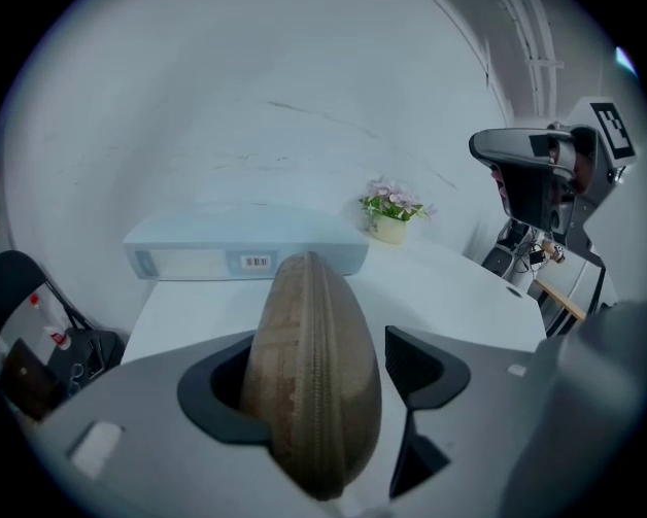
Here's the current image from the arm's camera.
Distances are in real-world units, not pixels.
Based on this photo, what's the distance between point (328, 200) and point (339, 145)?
15.5 centimetres
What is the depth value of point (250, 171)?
31.3 centimetres
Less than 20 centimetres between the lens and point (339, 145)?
no
